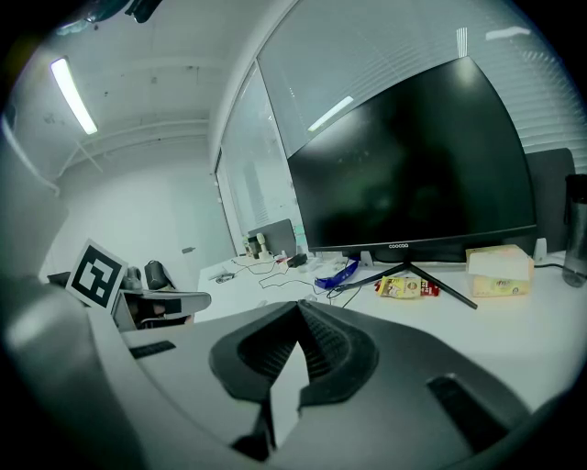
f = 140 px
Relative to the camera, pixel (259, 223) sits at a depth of 127 cm.
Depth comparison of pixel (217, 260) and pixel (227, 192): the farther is pixel (217, 260).
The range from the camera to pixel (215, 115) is 161 cm.
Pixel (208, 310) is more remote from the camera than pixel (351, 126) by 14 cm.
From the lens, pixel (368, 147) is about 26 cm away.
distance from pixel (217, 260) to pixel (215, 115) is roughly 246 cm
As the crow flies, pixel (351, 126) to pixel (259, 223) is 112 cm.
